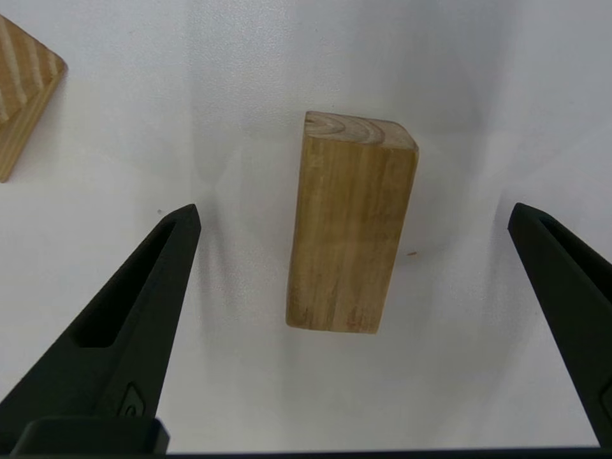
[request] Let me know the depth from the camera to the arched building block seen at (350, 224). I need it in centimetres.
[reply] approx. 10.9 centimetres
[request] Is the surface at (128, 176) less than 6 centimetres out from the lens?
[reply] no
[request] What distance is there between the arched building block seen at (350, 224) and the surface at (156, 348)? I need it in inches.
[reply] approx. 2.2 inches
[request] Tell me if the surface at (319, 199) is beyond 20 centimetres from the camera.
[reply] no
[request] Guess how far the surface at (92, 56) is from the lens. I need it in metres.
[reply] approx. 0.122 metres
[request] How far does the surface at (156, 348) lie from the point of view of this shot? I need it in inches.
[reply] approx. 3.6 inches
